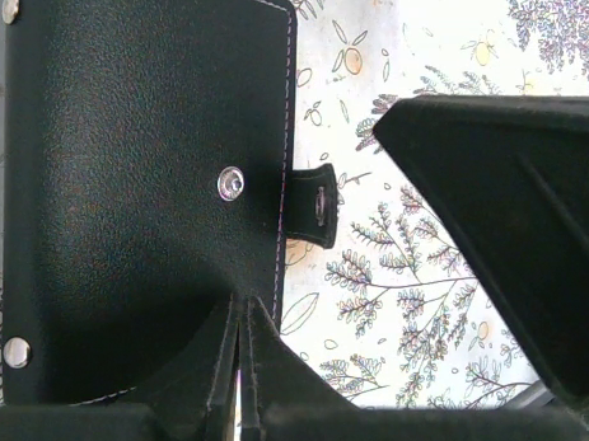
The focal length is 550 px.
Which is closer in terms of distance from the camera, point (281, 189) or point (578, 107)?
point (578, 107)

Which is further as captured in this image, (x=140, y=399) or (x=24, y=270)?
(x=24, y=270)

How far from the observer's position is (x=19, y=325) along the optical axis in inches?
4.33

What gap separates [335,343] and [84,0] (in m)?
0.138

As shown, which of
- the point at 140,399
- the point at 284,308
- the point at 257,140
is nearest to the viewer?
the point at 140,399

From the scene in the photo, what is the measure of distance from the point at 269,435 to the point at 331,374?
6.48 inches

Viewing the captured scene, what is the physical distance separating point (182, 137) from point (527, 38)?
221mm

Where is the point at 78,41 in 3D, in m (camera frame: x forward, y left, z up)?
(0.111, 0.045, 0.037)

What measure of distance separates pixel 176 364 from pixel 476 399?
21.4cm

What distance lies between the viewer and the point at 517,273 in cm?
12.7

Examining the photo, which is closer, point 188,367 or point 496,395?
point 188,367

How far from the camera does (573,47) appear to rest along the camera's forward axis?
321 millimetres

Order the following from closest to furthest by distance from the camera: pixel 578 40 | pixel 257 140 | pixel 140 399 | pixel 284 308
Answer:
pixel 140 399, pixel 257 140, pixel 284 308, pixel 578 40

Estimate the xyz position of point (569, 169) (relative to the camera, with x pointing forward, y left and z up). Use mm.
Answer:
(117, -56, 10)

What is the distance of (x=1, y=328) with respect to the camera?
0.368 ft

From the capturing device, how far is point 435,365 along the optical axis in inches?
9.59

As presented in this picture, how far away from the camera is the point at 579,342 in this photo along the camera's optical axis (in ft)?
0.400

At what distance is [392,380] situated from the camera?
22.2cm

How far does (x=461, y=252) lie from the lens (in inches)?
5.29

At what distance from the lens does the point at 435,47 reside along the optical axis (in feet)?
0.761

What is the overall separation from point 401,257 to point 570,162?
0.364ft

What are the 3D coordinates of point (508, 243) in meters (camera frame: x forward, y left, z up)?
(0.127, -0.048, -0.005)

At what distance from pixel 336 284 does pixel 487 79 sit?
0.131 metres
